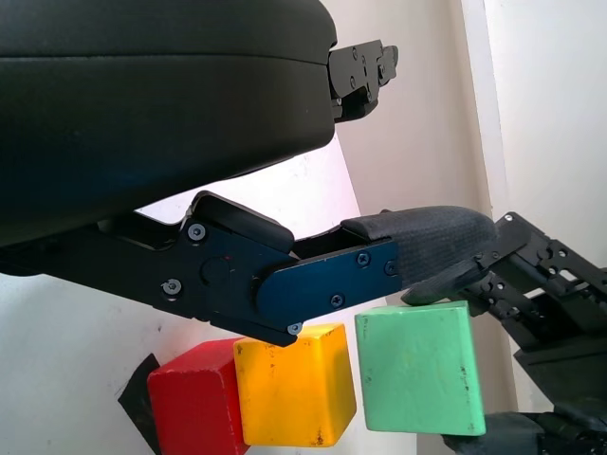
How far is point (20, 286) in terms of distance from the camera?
0.369 feet

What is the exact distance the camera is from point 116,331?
13.7 centimetres

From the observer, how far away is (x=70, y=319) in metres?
0.123

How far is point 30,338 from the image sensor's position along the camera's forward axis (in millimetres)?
112

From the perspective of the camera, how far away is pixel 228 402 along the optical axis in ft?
0.436

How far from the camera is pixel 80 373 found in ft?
0.402

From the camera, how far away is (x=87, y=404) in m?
0.123

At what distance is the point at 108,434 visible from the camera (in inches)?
4.97

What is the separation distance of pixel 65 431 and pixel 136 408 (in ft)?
0.083

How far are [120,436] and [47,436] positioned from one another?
1.00 inches

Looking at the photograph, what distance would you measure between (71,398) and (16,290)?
39 mm

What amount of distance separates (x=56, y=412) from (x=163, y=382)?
3.5 cm

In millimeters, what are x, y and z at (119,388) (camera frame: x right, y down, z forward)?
(-66, 59, 134)

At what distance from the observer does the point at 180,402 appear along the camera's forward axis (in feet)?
0.451

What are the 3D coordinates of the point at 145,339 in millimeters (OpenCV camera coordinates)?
(-63, 46, 148)

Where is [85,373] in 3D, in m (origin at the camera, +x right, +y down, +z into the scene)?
(-0.073, 0.050, 0.124)

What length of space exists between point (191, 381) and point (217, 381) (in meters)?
0.011

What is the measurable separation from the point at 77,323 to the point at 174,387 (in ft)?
0.136
